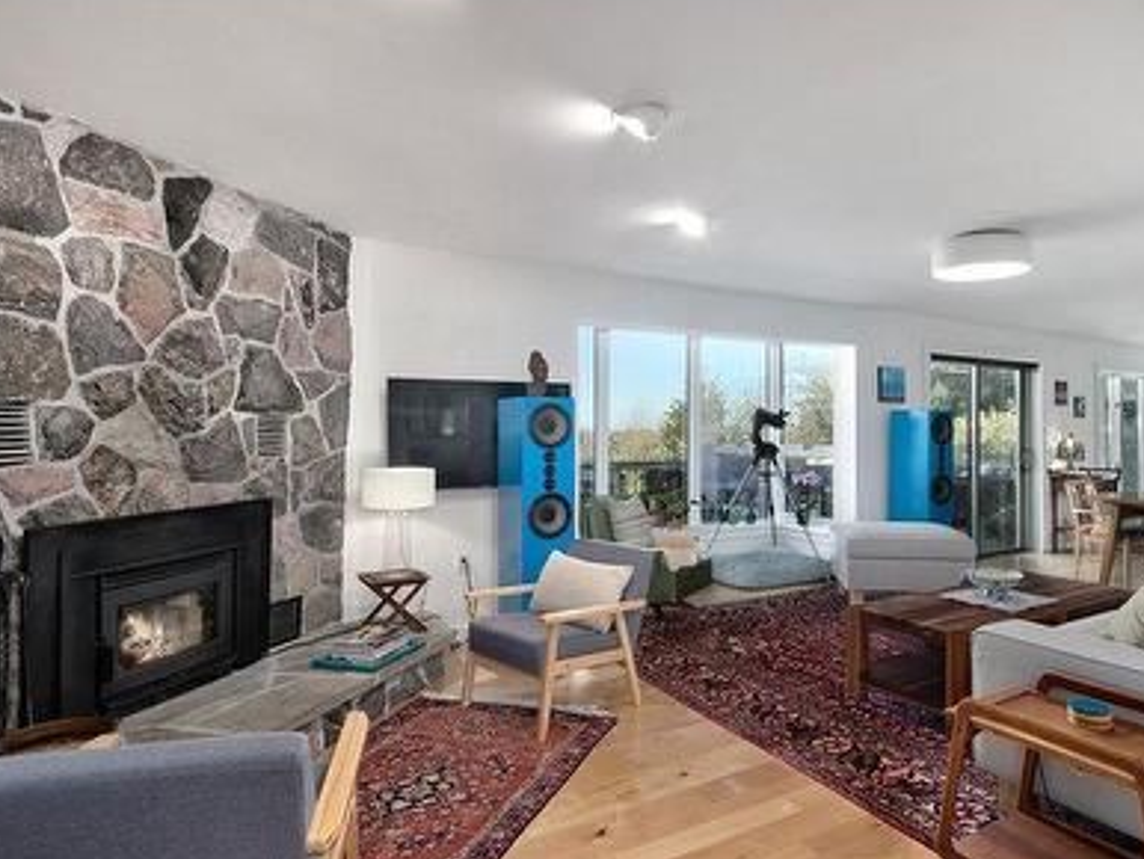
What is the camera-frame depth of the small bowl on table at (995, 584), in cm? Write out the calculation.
Opposite edges: (968, 576), (1021, 581)
Real size parallel to the image plane ≈ 25.5 cm
Size in pixels = √((1021 − 968)² + (581 − 576)²) = 53 px
Focal length ≈ 710 px
Depth = focal length × real size ÷ size in pixels = 710 × 25.5 ÷ 53 = 341.6 cm
